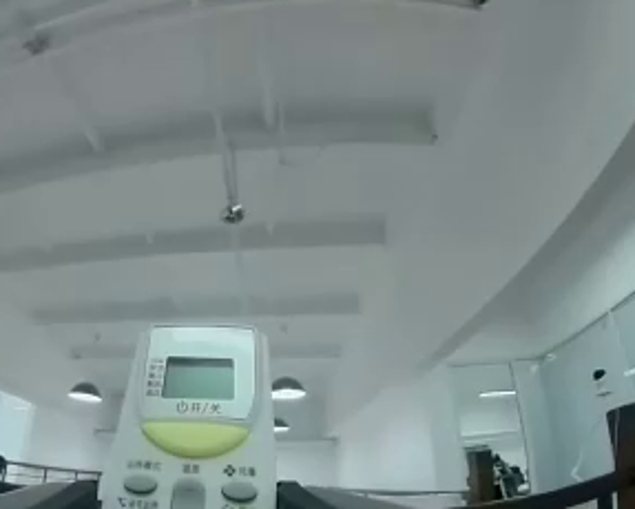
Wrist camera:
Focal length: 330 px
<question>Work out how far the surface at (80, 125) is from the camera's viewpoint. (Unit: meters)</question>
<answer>I'd say 2.381 m.</answer>
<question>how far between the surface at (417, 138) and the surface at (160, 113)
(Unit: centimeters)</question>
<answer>Estimated: 216.9 cm.</answer>
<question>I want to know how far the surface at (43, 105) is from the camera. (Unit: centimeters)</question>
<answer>About 211.2 cm from the camera.</answer>
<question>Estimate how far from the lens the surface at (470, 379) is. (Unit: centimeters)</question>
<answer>The depth is 433.2 cm.</answer>
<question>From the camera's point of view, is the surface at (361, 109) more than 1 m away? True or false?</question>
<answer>True.</answer>
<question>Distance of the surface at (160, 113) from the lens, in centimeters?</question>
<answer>It's about 258.4 cm away.</answer>
